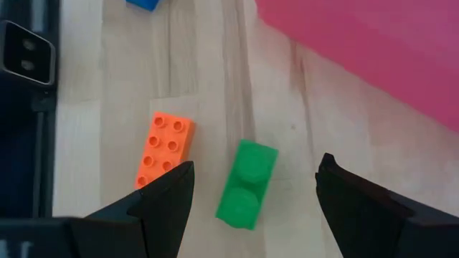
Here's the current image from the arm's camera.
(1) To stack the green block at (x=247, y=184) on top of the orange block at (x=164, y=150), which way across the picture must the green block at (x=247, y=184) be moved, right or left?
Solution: Left.
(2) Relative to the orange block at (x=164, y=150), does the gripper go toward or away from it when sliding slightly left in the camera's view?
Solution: Toward.
